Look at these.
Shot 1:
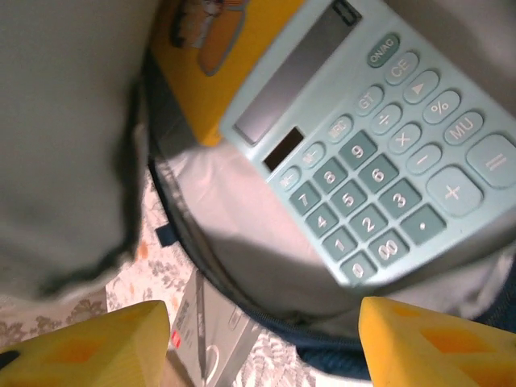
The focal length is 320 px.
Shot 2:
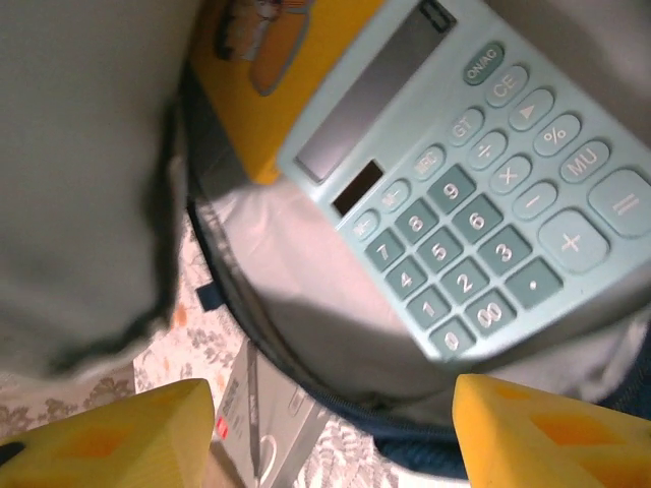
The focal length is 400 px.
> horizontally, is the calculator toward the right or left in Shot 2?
right
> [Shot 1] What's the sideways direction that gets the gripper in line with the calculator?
right
